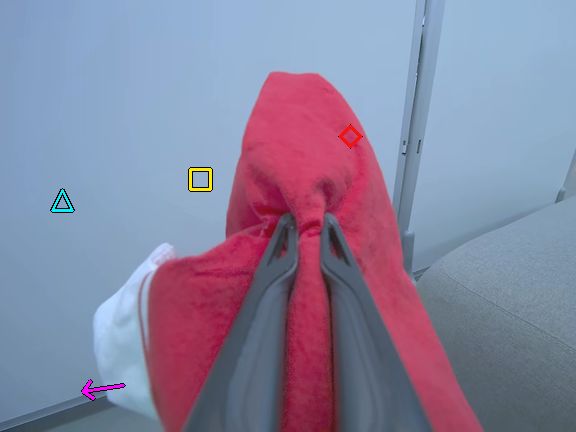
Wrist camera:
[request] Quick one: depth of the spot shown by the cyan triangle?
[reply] Approx. 432mm.
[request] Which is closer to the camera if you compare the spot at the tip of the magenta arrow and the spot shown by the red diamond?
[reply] The spot shown by the red diamond.
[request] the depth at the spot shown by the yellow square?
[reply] Approx. 511mm.
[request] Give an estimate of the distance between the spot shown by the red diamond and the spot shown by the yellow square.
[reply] Approx. 433mm.
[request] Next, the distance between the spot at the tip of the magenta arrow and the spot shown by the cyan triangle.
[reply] Approx. 383mm.
